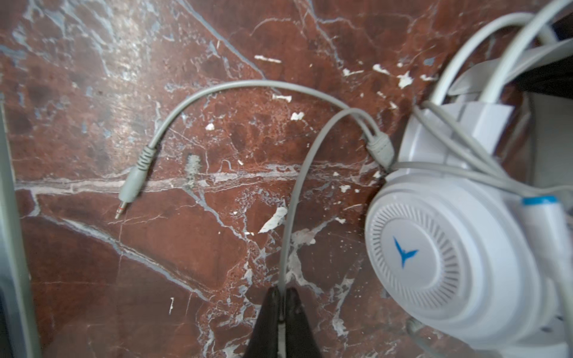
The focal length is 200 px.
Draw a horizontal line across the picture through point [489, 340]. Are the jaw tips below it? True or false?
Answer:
false
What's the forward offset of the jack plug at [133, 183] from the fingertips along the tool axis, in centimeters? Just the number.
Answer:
5
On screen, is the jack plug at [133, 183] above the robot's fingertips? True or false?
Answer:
true
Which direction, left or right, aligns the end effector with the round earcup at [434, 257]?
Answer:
right
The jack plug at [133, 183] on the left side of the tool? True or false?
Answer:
true
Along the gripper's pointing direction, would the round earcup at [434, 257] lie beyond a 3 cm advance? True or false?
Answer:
false
